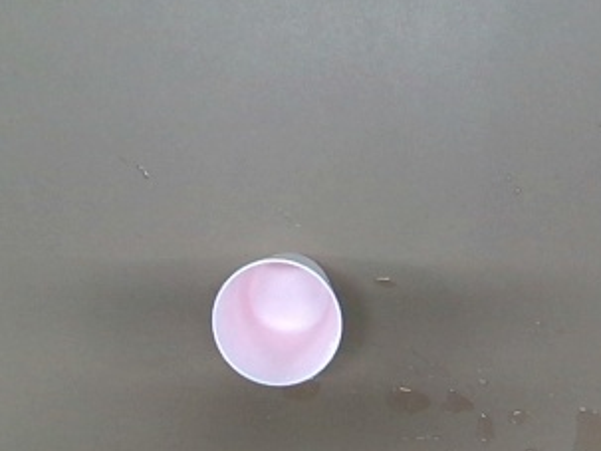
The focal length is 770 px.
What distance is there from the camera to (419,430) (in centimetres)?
53.4

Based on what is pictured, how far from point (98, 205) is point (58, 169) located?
3.5cm

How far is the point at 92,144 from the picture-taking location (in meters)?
0.521

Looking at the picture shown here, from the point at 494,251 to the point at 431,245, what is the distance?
0.142ft

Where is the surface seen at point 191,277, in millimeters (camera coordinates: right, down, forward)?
(-74, 36, 530)

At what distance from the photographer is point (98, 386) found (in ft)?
1.785

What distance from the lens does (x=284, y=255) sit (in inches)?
19.92

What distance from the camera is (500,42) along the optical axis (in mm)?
496

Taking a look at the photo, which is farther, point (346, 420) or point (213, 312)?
point (346, 420)

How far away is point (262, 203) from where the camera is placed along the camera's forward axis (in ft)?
1.706

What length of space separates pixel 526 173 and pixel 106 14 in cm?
29.5

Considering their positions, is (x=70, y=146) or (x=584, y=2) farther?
(x=70, y=146)

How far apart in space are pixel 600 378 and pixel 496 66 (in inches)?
8.88

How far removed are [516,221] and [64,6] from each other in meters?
0.330

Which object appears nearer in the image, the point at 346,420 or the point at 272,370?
the point at 272,370

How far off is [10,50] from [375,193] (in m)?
0.258

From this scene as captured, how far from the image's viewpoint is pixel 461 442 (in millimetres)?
534

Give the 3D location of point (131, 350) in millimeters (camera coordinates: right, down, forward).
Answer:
(-117, 87, 539)

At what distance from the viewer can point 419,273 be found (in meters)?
0.520

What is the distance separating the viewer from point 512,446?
53.1 cm

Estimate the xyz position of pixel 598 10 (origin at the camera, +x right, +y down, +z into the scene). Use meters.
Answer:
(0.192, -0.138, 0.489)
